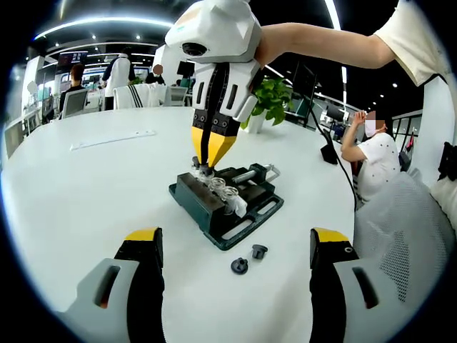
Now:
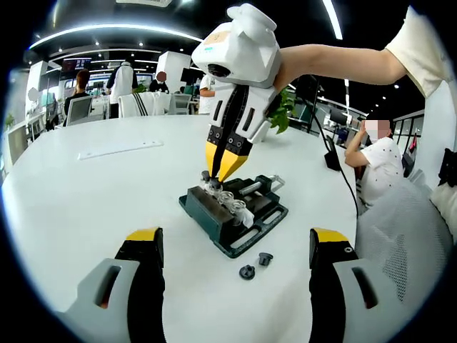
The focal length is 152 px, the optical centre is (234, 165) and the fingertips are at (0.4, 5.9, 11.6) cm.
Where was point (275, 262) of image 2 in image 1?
[270, 255]
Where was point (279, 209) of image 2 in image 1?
[274, 200]
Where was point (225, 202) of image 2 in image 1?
[216, 189]
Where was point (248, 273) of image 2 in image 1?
[240, 266]
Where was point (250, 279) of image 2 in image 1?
[243, 274]
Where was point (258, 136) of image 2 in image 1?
[244, 114]
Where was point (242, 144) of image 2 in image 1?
[228, 124]
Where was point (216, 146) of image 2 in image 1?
[202, 129]
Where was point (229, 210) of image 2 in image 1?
[220, 197]
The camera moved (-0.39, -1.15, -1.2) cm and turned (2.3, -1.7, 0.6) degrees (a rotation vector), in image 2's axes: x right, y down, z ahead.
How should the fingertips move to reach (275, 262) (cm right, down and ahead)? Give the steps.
Same point in image 1: (270, 255)
Lens distortion: too large to triangulate
Estimated depth ≈ 16.4 cm
Right of the camera ≈ 5.4 cm
Down from the camera ≈ 12.7 cm
Offset = (right, down, depth) - fingertips = (5.4, 12.7, 16.4) - (0.4, 5.9, 11.6) = (5.0, 6.8, 4.8) cm
Between the fingers? no
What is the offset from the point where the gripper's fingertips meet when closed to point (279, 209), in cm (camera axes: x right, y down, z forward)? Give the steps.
Same point in image 1: (274, 200)
Lens distortion: small
Corrected for the turn = (274, 200) rotated by (-2.3, 1.7, -0.6) degrees = (280, 206)
Disparity in y = 206 - 209 = -3 px, too small to triangulate
Estimated depth ≈ 26.9 cm
Right of the camera ≈ 8.6 cm
Down from the camera ≈ 8.4 cm
Offset = (right, down, depth) - fingertips = (8.6, 8.4, 26.9) - (0.4, 5.9, 11.6) = (8.2, 2.5, 15.3) cm
Between the fingers? no
